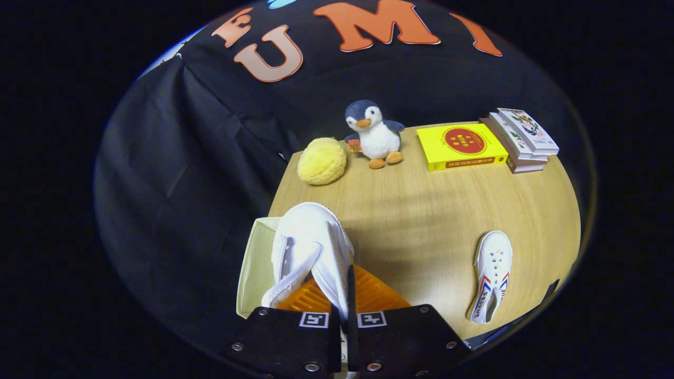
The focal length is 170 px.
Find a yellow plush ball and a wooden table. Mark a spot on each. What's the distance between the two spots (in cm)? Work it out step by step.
Yellow plush ball: at (322, 160), depth ≈ 48.6 cm
Wooden table: at (432, 216), depth ≈ 36.9 cm
Gap in the image plane ≈ 32.1 cm
Depth gap = 48.6 - 36.9 = 11.7 cm
Straight-line distance = √(gap in the image plane² + depth gap²) = √(32.1² + 11.7²) = 34.2 cm
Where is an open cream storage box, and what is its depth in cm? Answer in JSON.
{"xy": [258, 262], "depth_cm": 33.2}
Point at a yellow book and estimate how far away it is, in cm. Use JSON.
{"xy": [461, 147], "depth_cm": 39.5}
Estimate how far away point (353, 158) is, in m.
0.589
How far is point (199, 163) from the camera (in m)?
0.653
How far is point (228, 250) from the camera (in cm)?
75.6
